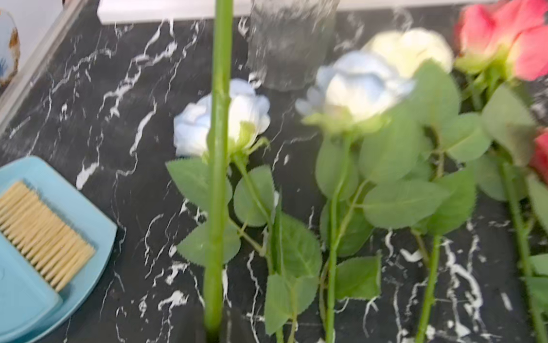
[request] Please tell me the depth of the point at column 457, row 124 as seen from the camera.
[reply] 11.6 inches
[request] Looking at this photo, what's the depth of the point at column 146, row 245?
[reply] 10.2 inches
[request] Hey, which is nearer the camera, the point at column 469, row 20 or the point at column 122, row 312?
[reply] the point at column 122, row 312
[request] which is nearer, the point at column 39, row 5 or the point at column 90, row 127
[reply] the point at column 90, row 127
[request] Please report the distance between the lens and the point at column 309, row 192.
[reply] 11.6 inches
